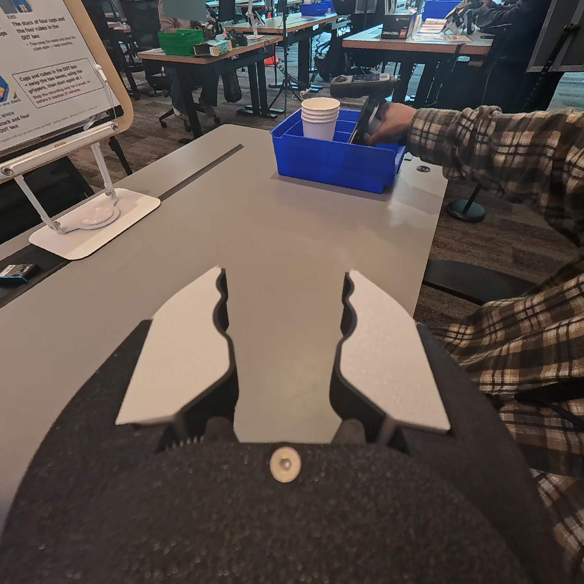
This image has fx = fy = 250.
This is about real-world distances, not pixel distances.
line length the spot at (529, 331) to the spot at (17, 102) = 75.6 centimetres
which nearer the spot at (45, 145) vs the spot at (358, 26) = the spot at (45, 145)
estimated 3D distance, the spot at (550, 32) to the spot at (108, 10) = 515.3 centimetres
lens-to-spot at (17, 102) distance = 35.8 centimetres
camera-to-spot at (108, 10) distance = 345.1 centimetres
